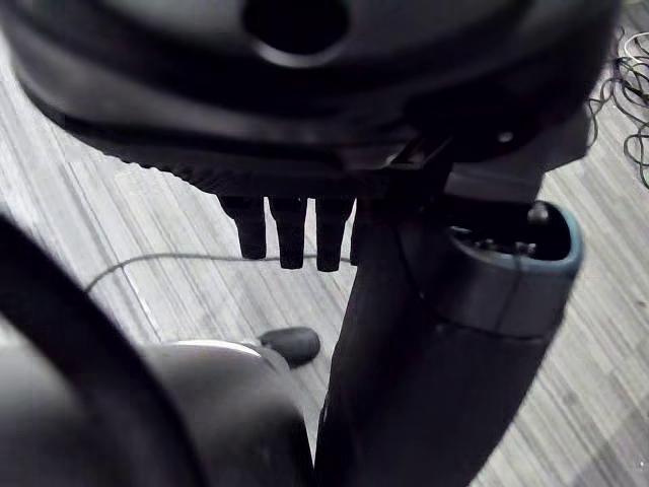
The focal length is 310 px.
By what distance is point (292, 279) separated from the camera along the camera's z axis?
0.619m

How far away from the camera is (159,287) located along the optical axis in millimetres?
589

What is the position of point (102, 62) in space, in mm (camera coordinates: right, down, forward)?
(-39, -32, 50)

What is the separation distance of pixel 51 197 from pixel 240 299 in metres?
0.435

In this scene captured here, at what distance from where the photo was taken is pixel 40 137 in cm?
62.9

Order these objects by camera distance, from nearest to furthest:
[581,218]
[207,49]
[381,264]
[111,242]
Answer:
[207,49] → [381,264] → [111,242] → [581,218]

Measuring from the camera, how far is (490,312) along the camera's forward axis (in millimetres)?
53

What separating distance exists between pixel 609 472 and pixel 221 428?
919 mm

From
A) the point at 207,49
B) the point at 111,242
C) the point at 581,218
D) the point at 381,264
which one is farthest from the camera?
the point at 581,218

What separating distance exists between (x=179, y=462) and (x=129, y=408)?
24 mm

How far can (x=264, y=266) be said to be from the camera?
0.617 meters

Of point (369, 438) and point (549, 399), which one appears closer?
point (369, 438)

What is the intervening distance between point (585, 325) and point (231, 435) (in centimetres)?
87.1

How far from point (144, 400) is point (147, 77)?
0.103 m

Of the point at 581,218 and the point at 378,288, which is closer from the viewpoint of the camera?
the point at 378,288

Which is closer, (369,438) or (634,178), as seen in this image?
(369,438)

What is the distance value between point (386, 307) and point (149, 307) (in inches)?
25.17

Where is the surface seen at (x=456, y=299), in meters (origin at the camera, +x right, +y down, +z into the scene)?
(0.020, 0.007, 0.053)

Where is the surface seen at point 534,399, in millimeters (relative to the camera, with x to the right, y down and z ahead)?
(423, 308, 667)

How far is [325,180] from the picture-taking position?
0.213 ft

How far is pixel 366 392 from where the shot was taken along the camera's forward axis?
0.237 feet

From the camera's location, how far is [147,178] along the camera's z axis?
24.93 inches

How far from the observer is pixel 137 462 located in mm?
92
